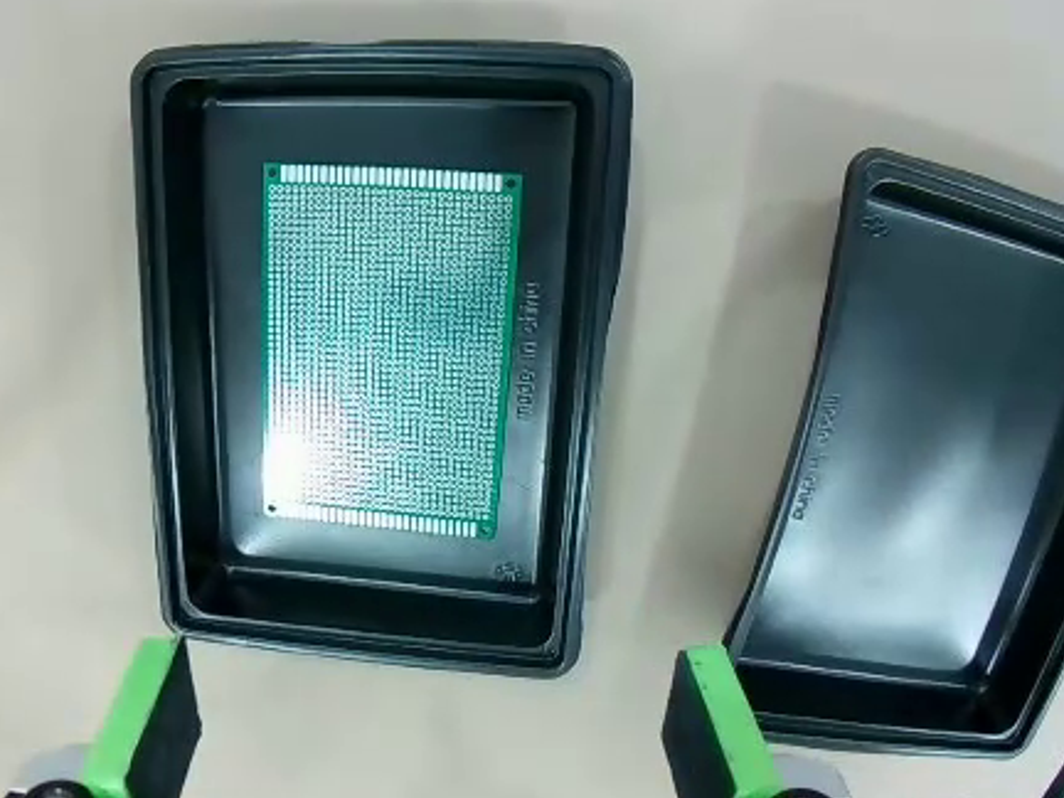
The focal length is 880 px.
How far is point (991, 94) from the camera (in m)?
0.223
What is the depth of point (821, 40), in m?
0.228
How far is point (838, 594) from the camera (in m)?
0.282
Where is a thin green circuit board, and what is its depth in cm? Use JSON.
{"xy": [387, 259], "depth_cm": 26.8}
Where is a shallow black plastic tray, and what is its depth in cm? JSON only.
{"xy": [1001, 338], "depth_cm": 24.6}
